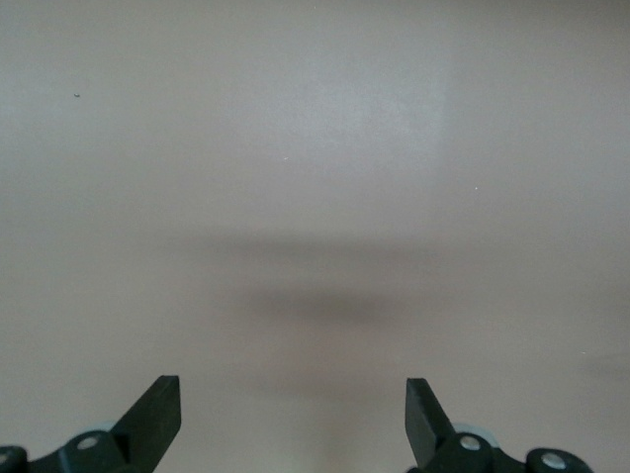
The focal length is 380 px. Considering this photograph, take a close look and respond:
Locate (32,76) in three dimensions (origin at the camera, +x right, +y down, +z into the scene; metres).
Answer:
(-0.394, -0.223, 0.537)

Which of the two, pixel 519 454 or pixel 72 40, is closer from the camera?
pixel 72 40

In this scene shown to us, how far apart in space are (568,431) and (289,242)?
532mm

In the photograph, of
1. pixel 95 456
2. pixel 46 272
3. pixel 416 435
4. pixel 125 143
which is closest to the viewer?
pixel 95 456

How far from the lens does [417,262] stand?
0.56 meters

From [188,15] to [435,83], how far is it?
1.122 ft

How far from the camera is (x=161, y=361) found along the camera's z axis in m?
0.61

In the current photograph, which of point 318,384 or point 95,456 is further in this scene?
point 318,384

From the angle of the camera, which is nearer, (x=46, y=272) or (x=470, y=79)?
(x=470, y=79)

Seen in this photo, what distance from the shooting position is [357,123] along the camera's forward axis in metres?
0.53

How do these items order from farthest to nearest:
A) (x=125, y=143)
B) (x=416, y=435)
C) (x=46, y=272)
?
(x=46, y=272) → (x=125, y=143) → (x=416, y=435)

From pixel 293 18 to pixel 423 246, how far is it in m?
0.36

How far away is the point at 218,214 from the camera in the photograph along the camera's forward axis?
55.9 centimetres

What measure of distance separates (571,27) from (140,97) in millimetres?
578

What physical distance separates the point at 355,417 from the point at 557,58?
23.23 inches

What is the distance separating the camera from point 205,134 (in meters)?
0.54

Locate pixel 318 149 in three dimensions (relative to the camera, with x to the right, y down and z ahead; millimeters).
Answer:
(6, -120, 535)

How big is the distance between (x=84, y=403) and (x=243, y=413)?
0.870 ft

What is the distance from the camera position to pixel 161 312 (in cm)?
59.2

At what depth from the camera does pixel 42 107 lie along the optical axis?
0.54m

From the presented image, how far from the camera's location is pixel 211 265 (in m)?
0.57

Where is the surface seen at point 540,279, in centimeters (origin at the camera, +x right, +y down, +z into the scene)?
(32.9, 6.3, 55.2)

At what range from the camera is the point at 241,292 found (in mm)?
579
